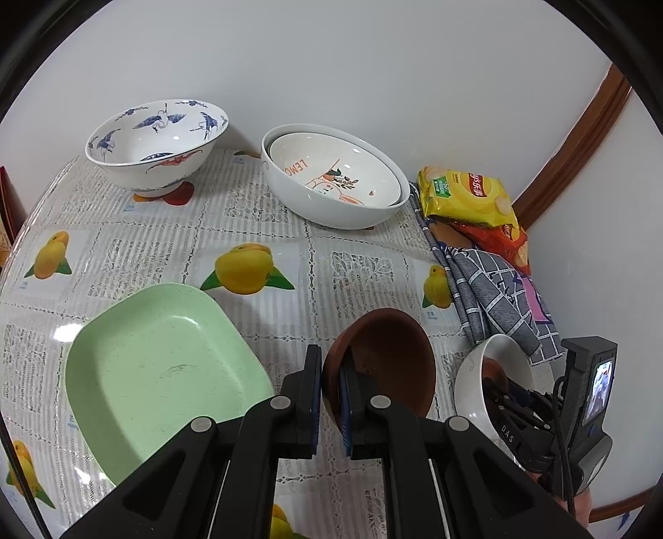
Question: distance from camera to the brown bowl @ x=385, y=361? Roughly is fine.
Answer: Its depth is about 13 centimeters.

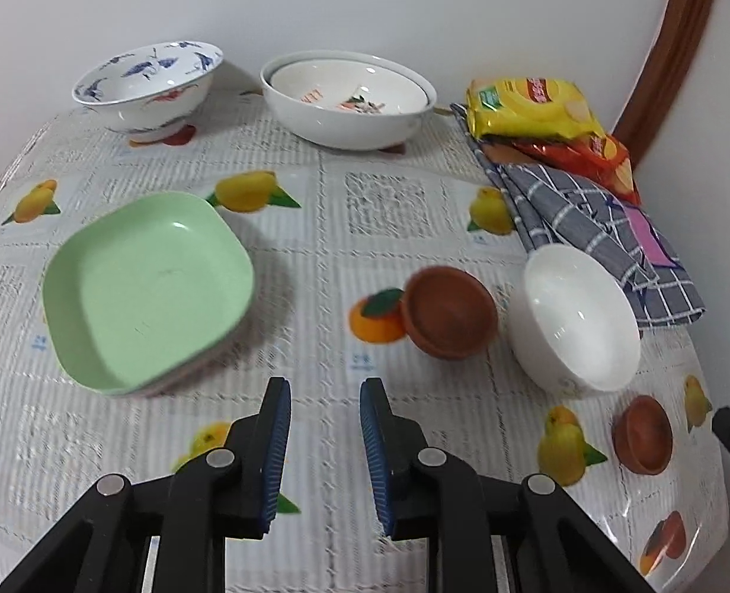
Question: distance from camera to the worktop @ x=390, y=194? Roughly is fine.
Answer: Its depth is about 34 centimeters.

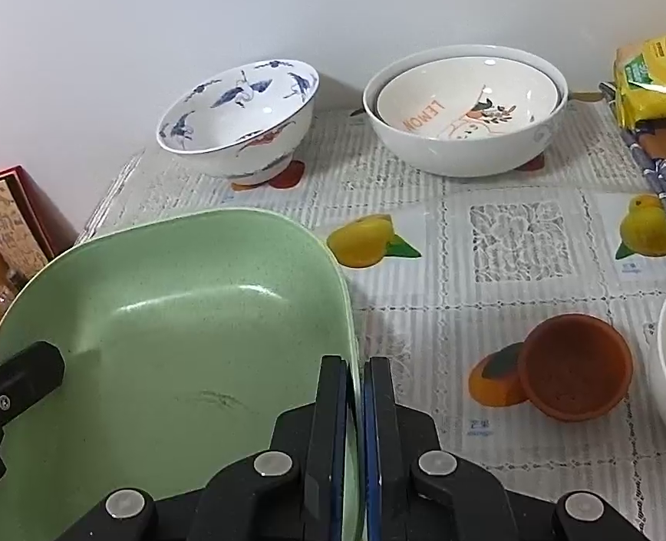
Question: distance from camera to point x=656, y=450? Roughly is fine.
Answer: Its depth is about 23 centimeters.

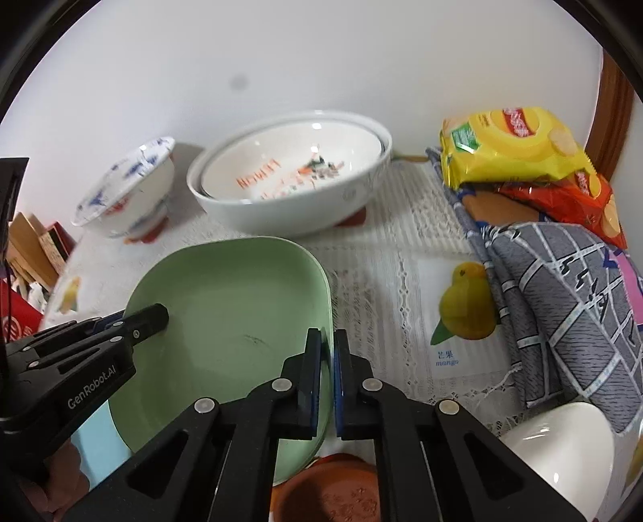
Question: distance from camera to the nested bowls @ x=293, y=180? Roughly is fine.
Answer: Its depth is about 26 centimeters.

